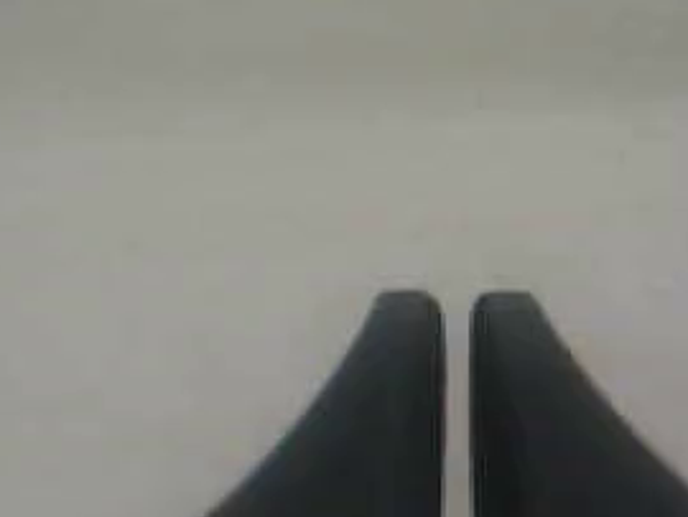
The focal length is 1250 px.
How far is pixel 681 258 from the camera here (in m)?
0.386

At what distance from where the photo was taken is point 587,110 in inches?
17.80

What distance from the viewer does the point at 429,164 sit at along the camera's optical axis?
17.31 inches

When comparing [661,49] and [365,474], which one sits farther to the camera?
[661,49]

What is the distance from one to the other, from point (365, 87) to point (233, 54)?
0.216ft

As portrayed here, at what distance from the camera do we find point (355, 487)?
0.270 feet

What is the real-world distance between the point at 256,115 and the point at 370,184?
67 millimetres

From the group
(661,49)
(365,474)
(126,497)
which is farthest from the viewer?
(661,49)

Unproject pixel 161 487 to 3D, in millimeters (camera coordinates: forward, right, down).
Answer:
(345, -47, 59)

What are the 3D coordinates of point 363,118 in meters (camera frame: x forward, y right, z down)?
(0.468, 0.007, -0.052)

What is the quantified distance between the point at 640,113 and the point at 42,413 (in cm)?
22.6

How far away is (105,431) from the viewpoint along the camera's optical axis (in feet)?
1.192

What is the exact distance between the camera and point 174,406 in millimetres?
367

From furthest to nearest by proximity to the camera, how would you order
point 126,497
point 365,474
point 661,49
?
point 661,49 > point 126,497 > point 365,474

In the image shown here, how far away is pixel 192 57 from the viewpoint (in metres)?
0.519

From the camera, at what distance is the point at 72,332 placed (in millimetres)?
397

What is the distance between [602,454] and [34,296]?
13.62 inches

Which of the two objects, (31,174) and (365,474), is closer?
(365,474)

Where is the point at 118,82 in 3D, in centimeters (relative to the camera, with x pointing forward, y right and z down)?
(51.0, -9.0, -7.1)

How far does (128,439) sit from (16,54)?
23.9 cm

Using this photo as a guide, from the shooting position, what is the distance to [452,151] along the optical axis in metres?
0.443

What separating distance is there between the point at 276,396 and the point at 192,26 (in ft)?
0.744
